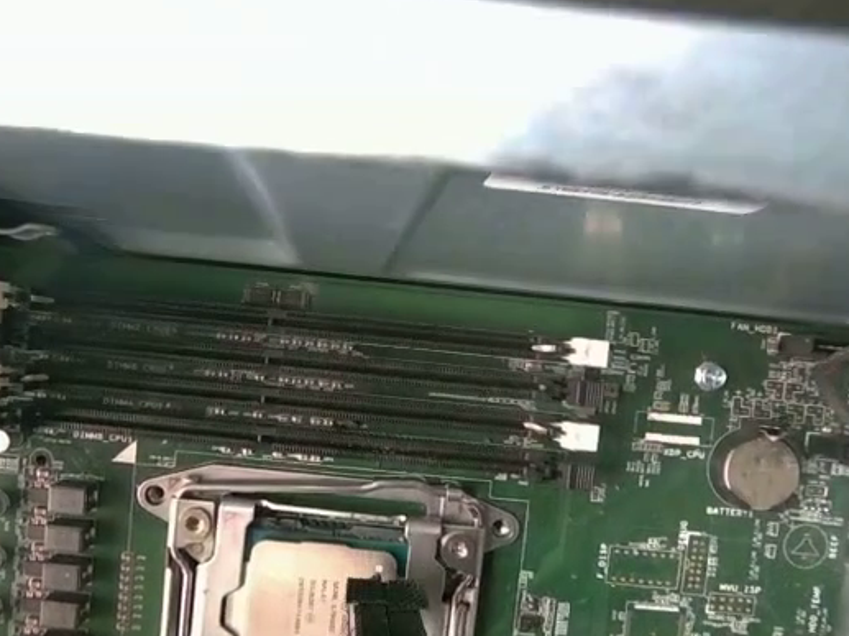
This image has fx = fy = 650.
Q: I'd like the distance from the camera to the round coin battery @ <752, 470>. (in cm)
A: Around 17.2 cm.
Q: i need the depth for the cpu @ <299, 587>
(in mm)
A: Around 171 mm.
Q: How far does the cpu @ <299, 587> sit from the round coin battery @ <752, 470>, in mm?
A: Around 125 mm.
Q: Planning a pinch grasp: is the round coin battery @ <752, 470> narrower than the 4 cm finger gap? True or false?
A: True.
